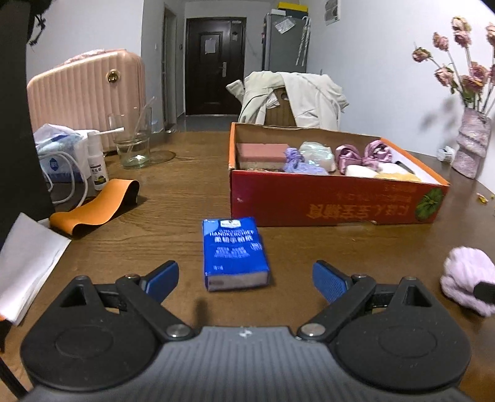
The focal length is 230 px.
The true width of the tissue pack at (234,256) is 5.0 centimetres.
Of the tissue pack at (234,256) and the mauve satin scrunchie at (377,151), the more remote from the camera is the mauve satin scrunchie.
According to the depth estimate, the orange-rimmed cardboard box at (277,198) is 24.3 centimetres from the camera.
